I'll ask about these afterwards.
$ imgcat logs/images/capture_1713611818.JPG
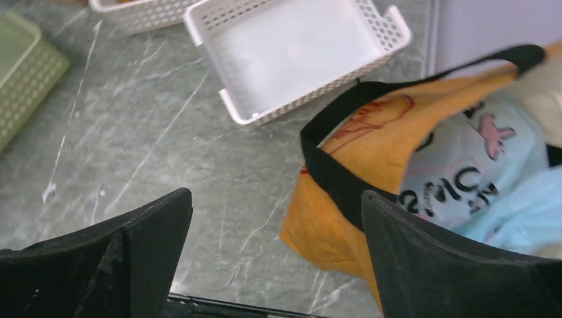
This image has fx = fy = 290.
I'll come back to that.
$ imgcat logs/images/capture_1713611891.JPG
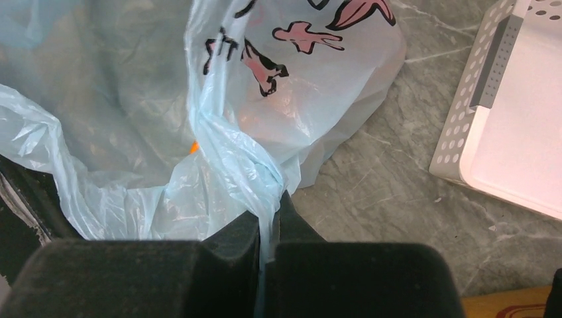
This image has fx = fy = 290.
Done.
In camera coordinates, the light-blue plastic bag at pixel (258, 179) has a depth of 113 millimeters.
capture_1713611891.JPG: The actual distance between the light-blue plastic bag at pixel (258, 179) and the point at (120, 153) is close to 226 millimeters.
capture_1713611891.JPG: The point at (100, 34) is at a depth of 277 millimeters.
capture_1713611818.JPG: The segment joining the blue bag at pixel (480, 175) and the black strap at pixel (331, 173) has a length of 127 millimeters.
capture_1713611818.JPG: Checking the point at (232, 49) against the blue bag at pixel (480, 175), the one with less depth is the blue bag at pixel (480, 175).
